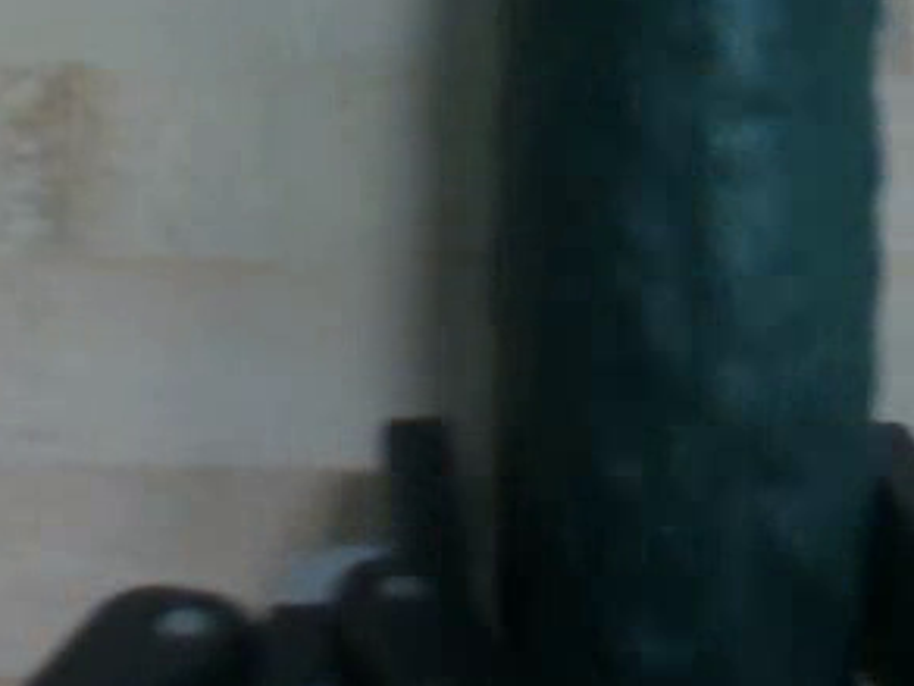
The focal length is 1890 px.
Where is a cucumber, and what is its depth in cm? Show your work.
Position in the image: (687, 245)
Endpoints: (505, 102), (874, 117)
Size in pixels = √((874 - 505)² + (117 - 102)²) = 369 px
Actual size ≈ 3.3 cm
Depth = focal length × actual size / size in pixels = 1890 × 3.3 / 369 = 16.9 cm
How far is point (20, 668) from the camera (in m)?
0.210
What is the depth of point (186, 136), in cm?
22.1
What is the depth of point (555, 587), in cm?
16.1
